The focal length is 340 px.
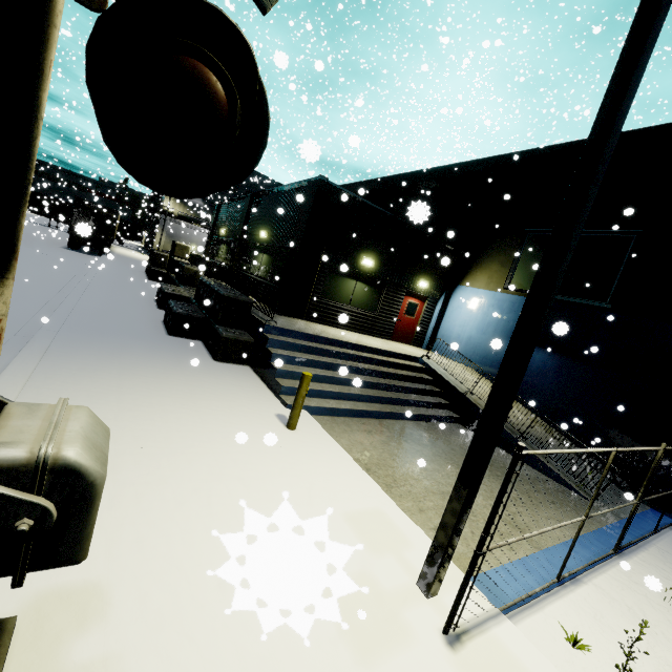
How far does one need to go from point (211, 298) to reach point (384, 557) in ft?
29.9

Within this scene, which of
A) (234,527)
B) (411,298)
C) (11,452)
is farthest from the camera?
(411,298)

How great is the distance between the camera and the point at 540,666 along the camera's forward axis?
3.24 metres

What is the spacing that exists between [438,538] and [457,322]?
44.8 ft

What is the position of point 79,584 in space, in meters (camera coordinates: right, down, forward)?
(-2.07, 2.00, 2.71)

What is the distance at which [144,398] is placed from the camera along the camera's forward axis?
6023 millimetres

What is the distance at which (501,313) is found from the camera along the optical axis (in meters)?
14.4

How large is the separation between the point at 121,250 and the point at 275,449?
40.5 metres

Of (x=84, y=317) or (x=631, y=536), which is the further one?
(x=84, y=317)

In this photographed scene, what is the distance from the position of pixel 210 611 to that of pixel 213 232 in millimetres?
25831

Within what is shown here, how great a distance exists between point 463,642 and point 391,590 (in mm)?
766

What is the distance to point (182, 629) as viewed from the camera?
261cm

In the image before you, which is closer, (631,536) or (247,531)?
(247,531)

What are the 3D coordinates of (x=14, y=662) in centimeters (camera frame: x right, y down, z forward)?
(-204, 207, 213)

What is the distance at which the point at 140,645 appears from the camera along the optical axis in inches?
95.7

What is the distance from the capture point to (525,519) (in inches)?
247

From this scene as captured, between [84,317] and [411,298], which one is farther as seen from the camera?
[411,298]

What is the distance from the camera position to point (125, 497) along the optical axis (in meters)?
3.71

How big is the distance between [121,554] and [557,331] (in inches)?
199

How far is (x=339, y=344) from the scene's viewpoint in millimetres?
10953

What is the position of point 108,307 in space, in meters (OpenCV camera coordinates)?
(-7.82, -0.99, 11.56)

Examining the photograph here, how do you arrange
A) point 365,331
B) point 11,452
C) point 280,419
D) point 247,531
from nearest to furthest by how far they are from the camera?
point 247,531, point 11,452, point 280,419, point 365,331

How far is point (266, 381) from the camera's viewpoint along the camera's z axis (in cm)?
871
